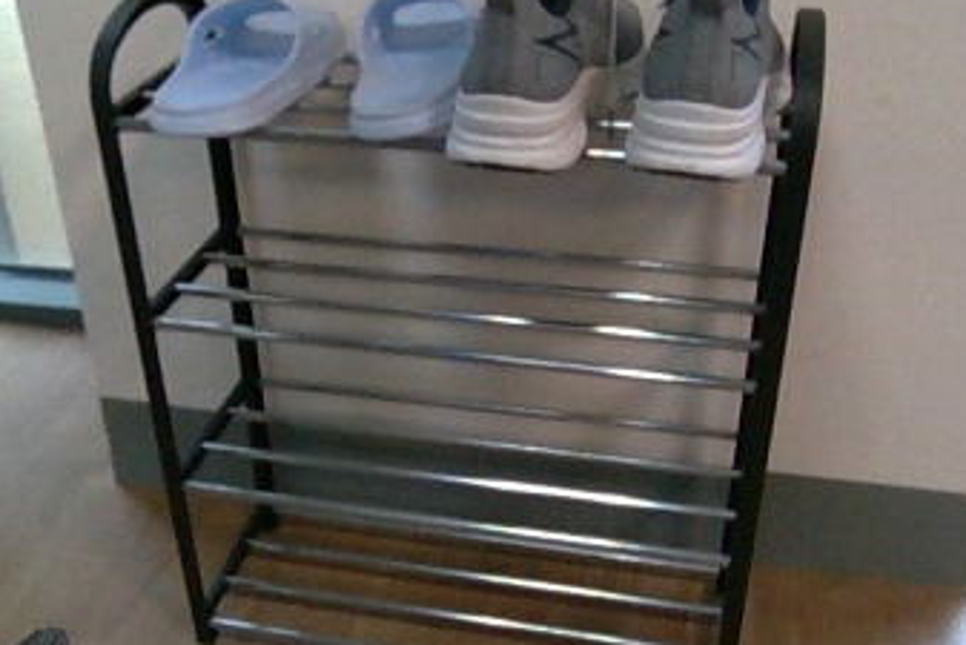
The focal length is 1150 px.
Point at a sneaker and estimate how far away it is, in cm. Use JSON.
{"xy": [554, 55], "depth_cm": 77.6}
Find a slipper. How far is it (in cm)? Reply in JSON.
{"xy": [262, 50], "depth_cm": 90.9}
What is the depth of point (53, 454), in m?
1.465
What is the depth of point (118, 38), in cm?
91.6
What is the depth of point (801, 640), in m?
1.140
